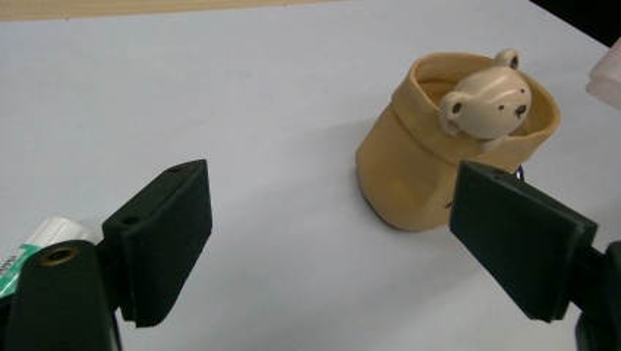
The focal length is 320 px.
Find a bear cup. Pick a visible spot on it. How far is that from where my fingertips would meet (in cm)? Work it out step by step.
Where the fingertips would meet: at (338, 181), depth ~ 11.2 cm
Bear cup: at (453, 146), depth ~ 13.7 cm
Ahead = object depth - fingertip depth = 13.7 - 11.2 = 2.5 cm
Right of the fingertips ~ 5.2 cm
Down from the fingertips ~ -1.4 cm
Distance = sqrt(ahead**2 + right**2 + down**2) = sqrt(2.5**2 + 5.2**2 + (-1.4)**2) = 5.9 cm
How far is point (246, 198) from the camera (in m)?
0.186
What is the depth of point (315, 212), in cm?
18.7
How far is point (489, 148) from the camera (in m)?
0.131
